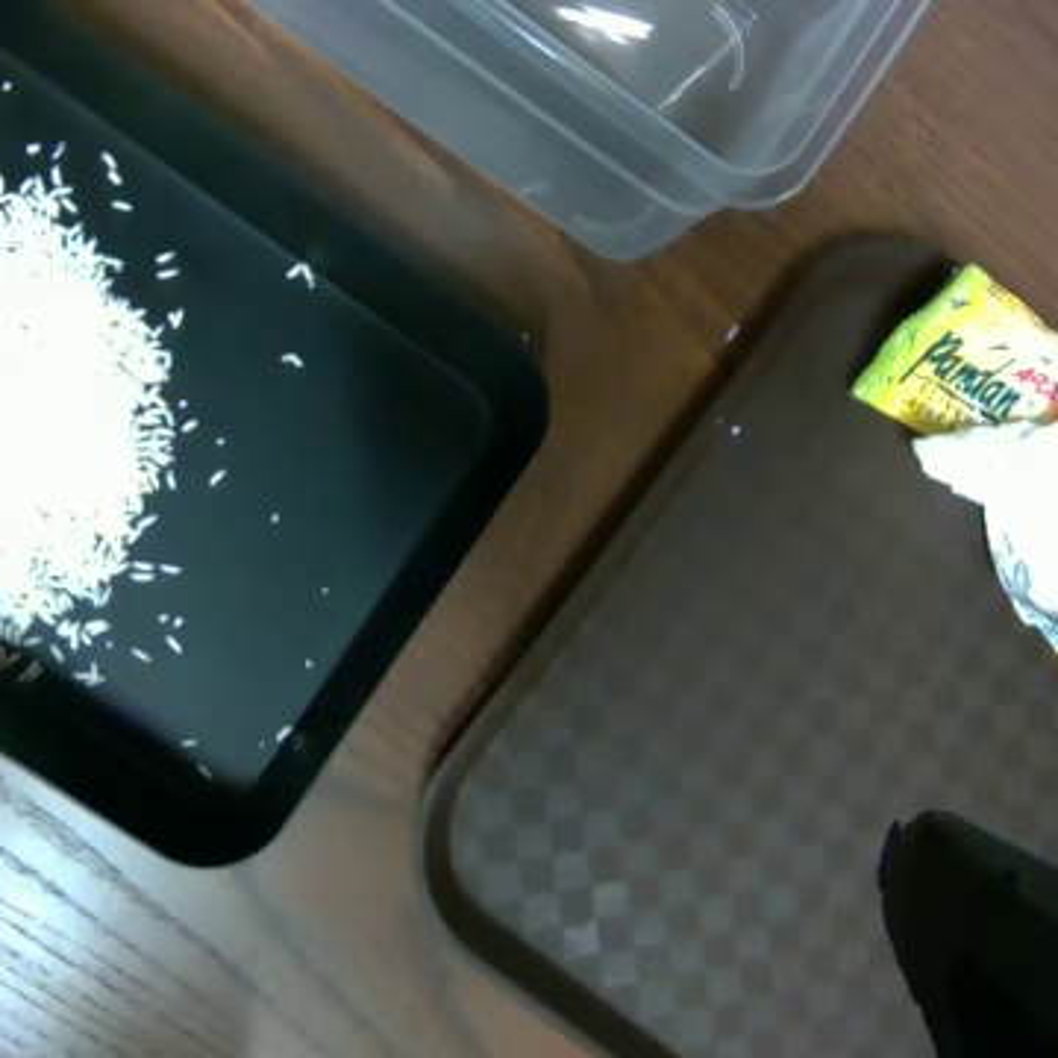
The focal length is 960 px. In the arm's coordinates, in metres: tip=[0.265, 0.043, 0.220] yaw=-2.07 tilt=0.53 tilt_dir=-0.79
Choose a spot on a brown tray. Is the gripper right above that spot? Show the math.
Brown tray: pixel (786, 686)
Spot straight below the gripper: (313, 661)
Gap right in the picture ≈ 0.168 m
Gap up in the picture ≈ -0.009 m
Picture right, in the arm's axes = (cos(yaw), sin(yaw)) = (cos(-2.07), sin(-2.07)) = (-0.479, -0.878)
Picture up, in the arm's axes = (-sin(yaw), cos(yaw)) = (0.878, -0.479)
Move = gap right × picture right + gap up × picture up = 0.168 × (-0.479, -0.878) + (-0.009) × (0.878, -0.479) = (-0.088, -0.143) m
Target = tip + move = (0.265, 0.043) + (-0.088, -0.143) = (0.177, -0.100) m
Length of the move = √((-0.088)² + (-0.143)²) = 0.168 m
Lined up (within 0.02 m)? 0.168 ≥ 0.02, so no
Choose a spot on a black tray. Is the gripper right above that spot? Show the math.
Black tray: pixel (374, 442)
Spot straight below the gripper: (313, 661)
Gap right in the picture ≈ 0.020 m
Gap up in the picture ≈ 0.075 m
Picture right, in the arm's axes = (cos(yaw), sin(yaw)) = (cos(-2.07), sin(-2.07)) = (-0.479, -0.878)
Picture up, in the arm's axes = (-sin(yaw), cos(yaw)) = (0.878, -0.479)
Move = gap right × picture right + gap up × picture up = 0.020 × (-0.479, -0.878) + 0.075 × (0.878, -0.479) = (0.056, -0.053) m
Target = tip + move = (0.265, 0.043) + (0.056, -0.053) = (0.321, -0.010) m
Length of the move = √(0.056² + (-0.053)²) = 0.077 m
Lined up (within 0.02 m)? 0.077 ≥ 0.02, so no
